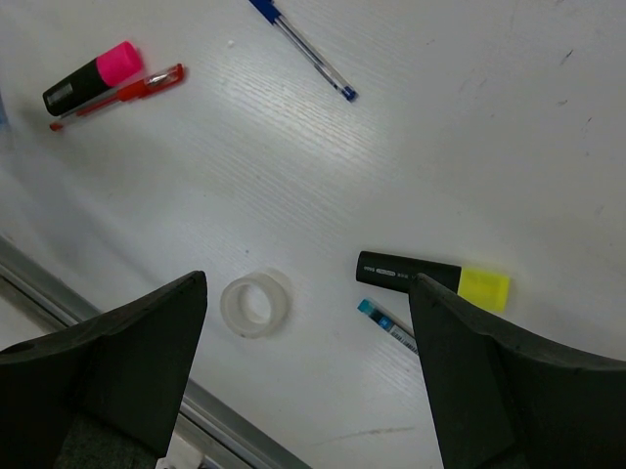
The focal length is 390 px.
> What's the camera depth reading for the red pen at column 172, row 75, in centimeters? Return JSON.
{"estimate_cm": 31.6}
> What's the actual width across the pink highlighter, in centimeters? Return JSON.
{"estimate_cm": 2.7}
> In three-dimensional space, how far apart are the red pen at column 172, row 75 and the blue pen at column 314, row 54, in centimeters? Return JSON.
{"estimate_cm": 12.1}
